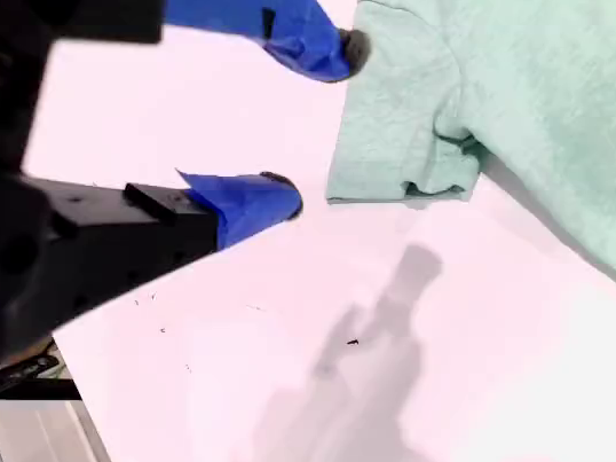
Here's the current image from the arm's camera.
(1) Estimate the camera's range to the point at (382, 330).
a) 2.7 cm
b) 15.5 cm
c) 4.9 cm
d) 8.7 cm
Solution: b
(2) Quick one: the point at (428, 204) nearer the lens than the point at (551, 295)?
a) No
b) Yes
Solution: a
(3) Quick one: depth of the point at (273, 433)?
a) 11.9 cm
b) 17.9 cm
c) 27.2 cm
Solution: b
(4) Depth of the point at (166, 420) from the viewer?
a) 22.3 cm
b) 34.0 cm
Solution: a
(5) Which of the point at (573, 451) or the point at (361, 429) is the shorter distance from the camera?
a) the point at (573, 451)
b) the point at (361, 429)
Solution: a
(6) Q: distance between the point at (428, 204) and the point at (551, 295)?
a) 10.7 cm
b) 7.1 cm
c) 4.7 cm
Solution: c
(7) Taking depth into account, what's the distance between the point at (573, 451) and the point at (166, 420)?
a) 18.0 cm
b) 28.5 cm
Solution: a
